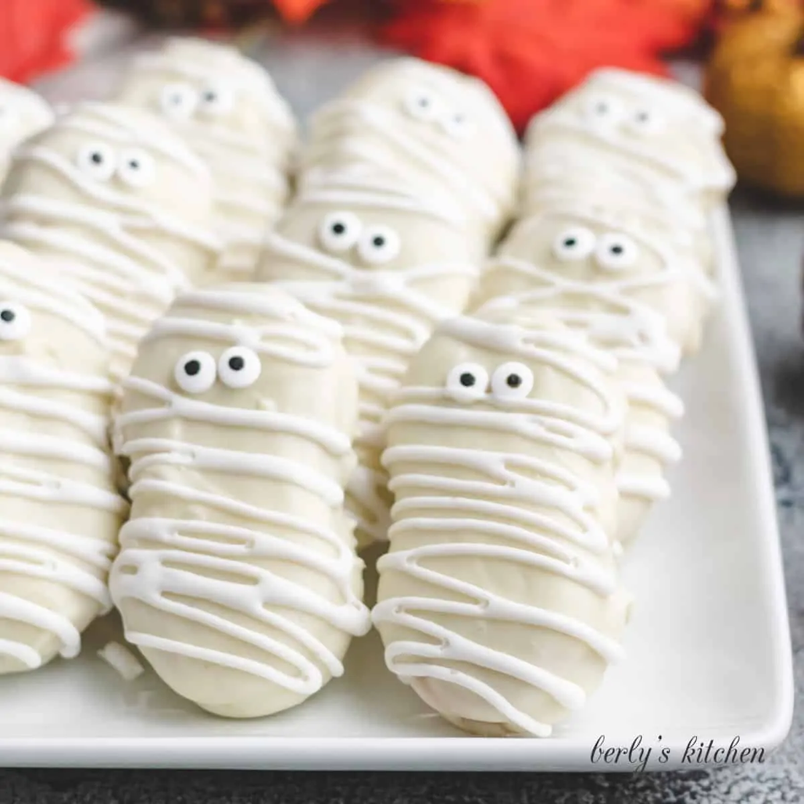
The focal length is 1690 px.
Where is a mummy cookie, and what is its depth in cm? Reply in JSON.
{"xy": [238, 502], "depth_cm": 26.5}
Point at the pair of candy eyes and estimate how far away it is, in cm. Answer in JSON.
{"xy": [210, 370], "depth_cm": 27.2}
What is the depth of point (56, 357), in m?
0.283
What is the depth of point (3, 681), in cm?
27.4
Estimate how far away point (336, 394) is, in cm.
27.6
